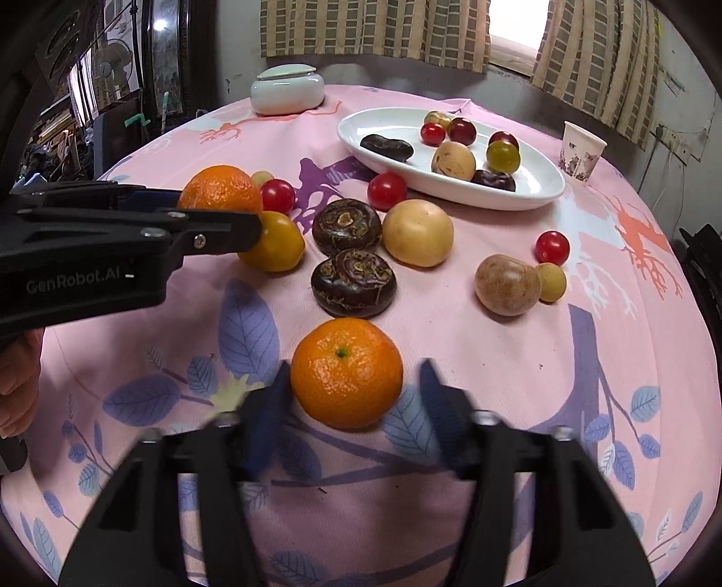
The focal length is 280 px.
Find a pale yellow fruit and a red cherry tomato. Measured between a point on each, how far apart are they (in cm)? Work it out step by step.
Pale yellow fruit: at (417, 231), depth ≈ 15.5 cm
Red cherry tomato: at (553, 245), depth ≈ 16.7 cm
Offset across the image ≈ 11.1 cm
Depth offset = 16.7 − 15.5 = 1.2 cm
Distance = √(offset across the image² + depth offset²) = √(11.1² + 1.2²) = 11.2 cm
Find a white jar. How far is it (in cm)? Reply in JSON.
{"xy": [292, 88], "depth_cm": 36.1}
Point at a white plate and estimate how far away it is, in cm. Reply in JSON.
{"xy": [540, 180], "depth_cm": 24.8}
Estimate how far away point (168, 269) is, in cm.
6.3
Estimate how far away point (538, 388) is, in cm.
11.8
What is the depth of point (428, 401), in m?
0.10
